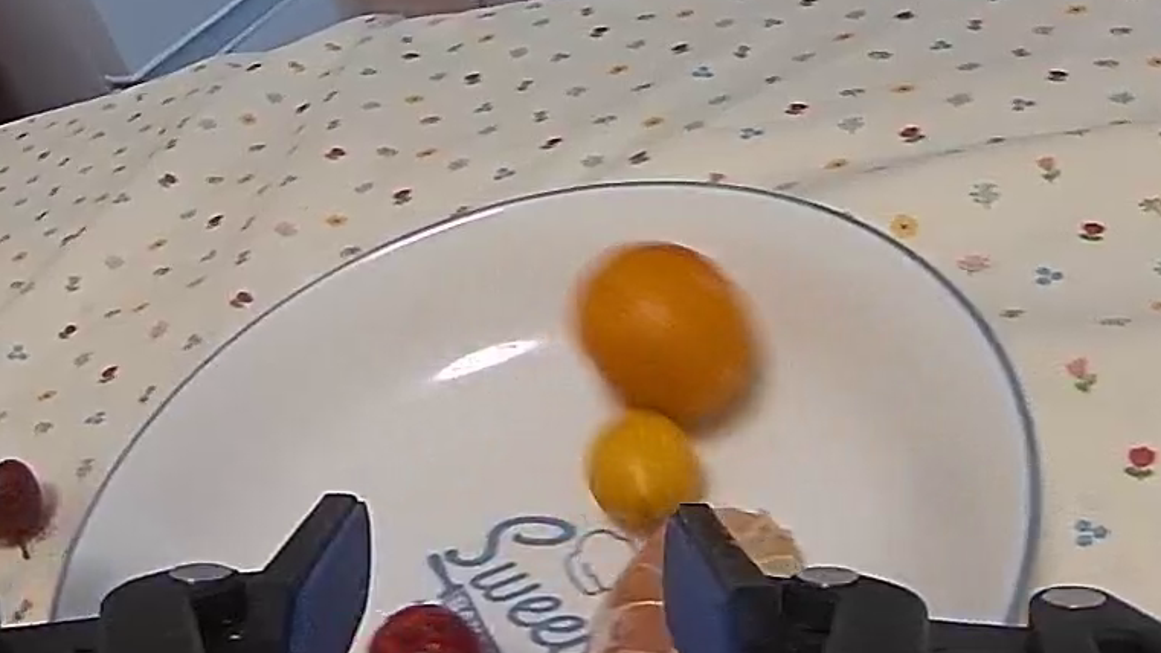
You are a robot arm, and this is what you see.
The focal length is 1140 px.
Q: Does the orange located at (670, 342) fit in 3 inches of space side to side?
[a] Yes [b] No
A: [a]
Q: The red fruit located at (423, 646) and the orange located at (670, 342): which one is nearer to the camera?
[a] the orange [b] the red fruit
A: [b]
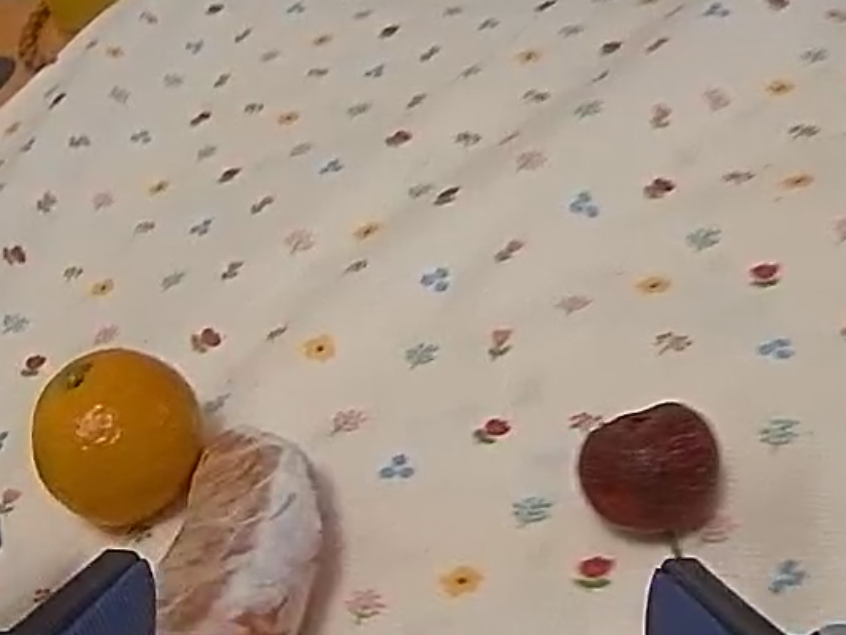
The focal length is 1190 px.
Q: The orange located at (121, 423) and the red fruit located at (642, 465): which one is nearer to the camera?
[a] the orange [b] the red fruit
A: [b]
